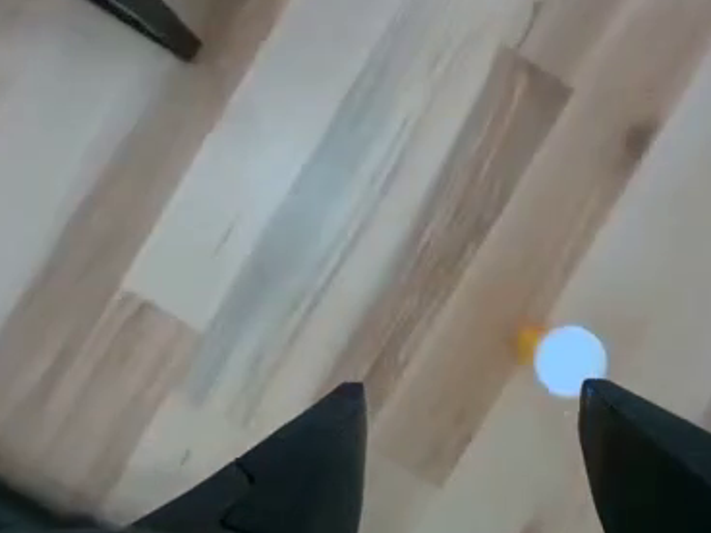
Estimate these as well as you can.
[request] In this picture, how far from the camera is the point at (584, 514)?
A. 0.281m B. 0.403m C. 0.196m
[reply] A
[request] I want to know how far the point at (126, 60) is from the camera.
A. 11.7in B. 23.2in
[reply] A
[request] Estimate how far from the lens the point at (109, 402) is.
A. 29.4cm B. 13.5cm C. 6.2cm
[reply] A
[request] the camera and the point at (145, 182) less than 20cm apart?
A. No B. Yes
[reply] A
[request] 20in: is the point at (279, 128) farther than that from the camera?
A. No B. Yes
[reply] A
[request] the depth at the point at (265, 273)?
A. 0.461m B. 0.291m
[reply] B
